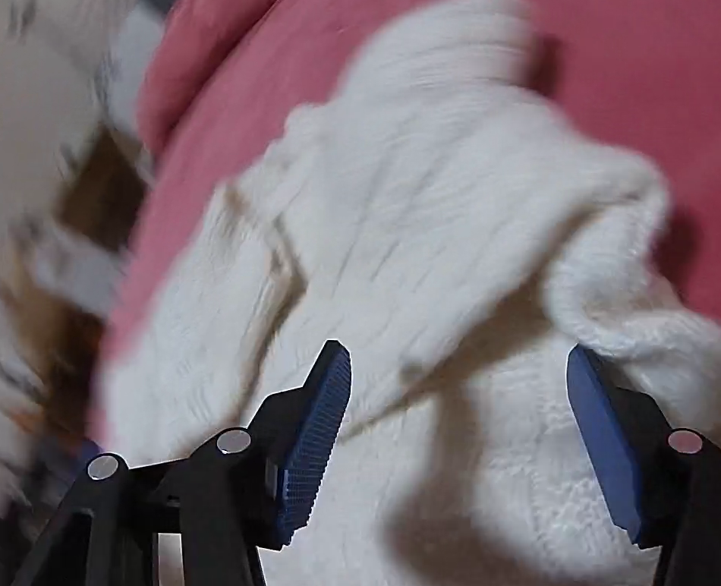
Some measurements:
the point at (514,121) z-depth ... 13.9 centimetres
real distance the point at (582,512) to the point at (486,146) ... 11.6 centimetres
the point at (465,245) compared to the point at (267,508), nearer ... the point at (267,508)
